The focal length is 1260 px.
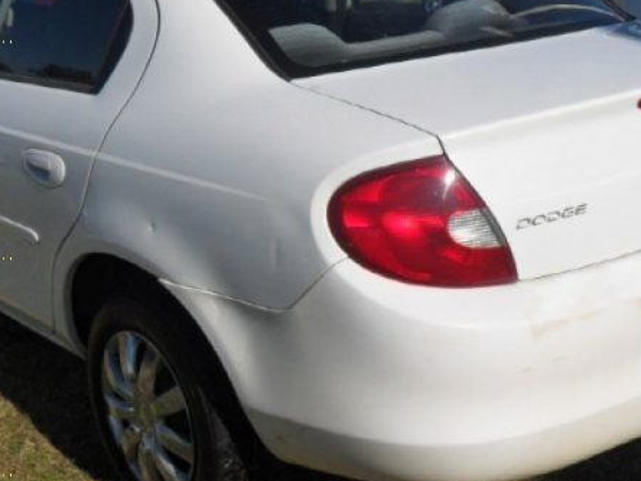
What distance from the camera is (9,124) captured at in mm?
3470

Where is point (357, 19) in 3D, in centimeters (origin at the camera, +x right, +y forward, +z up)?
(10, 328, 58)

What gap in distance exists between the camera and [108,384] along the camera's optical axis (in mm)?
3314

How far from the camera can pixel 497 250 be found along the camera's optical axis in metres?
2.58

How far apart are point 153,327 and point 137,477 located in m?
0.54

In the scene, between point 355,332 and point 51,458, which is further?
point 51,458

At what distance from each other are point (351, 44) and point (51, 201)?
2.90 feet

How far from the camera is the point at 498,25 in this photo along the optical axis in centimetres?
335

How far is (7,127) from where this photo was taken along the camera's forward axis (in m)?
3.47

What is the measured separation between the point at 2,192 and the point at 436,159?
1473mm

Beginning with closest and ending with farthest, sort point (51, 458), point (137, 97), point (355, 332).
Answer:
point (355, 332) → point (137, 97) → point (51, 458)

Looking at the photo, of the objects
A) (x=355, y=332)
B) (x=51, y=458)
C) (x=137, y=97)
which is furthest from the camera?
(x=51, y=458)

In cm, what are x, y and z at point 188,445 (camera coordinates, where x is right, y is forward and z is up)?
(-32, 307, -50)

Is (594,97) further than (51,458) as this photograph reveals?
No

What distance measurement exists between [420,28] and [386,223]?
0.90 meters

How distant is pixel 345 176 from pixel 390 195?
10 cm

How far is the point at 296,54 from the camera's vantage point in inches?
119

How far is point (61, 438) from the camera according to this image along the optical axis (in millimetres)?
3790

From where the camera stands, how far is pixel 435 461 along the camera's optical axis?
263 centimetres

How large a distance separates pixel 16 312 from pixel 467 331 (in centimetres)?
171

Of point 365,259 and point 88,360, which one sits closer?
point 365,259

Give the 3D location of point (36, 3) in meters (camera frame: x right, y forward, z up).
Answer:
(-0.84, 3.67, 0.70)

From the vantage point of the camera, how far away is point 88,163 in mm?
3128
